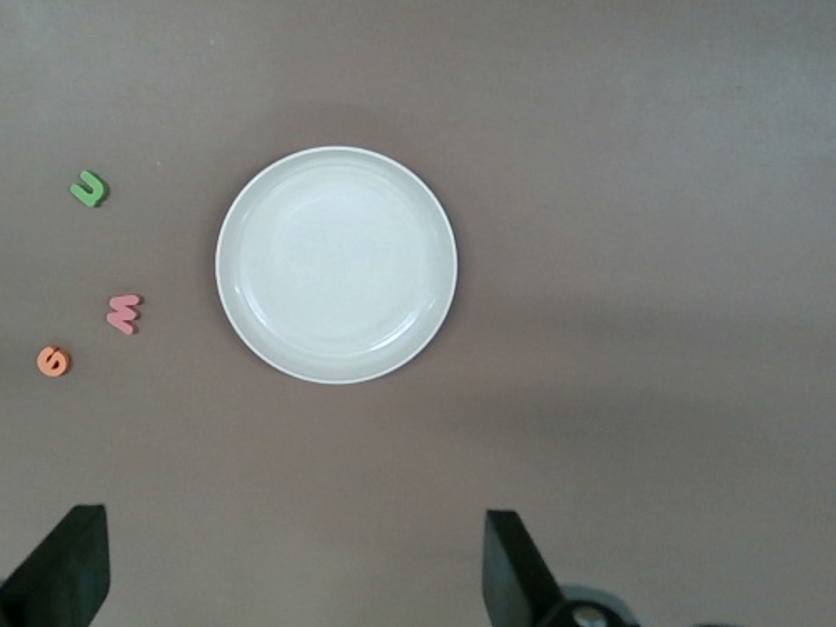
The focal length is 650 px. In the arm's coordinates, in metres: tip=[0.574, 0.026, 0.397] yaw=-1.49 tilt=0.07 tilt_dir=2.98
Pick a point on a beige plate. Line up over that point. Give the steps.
Beige plate: pixel (336, 265)
Where the gripper would land: (334, 275)
Error right in the picture ≈ 0.002 m
Error up in the picture ≈ 0.008 m
Picture right, in the arm's axes = (cos(yaw), sin(yaw)) = (cos(-1.49), sin(-1.49)) = (0.081, -0.997)
Picture up, in the arm's axes = (-sin(yaw), cos(yaw)) = (0.997, 0.081)
Move = error right × picture right + error up × picture up = 0.002 × (0.081, -0.997) + 0.008 × (0.997, 0.081) = (0.008, -0.001) m
New position = tip + move = (0.574, 0.026) + (0.008, -0.001) = (0.582, 0.025) m
Distance to move = √(0.008² + (-0.001)²) = 0.008 m
Lined up already (within 0.02 m)? 0.008 < 0.02, so yes
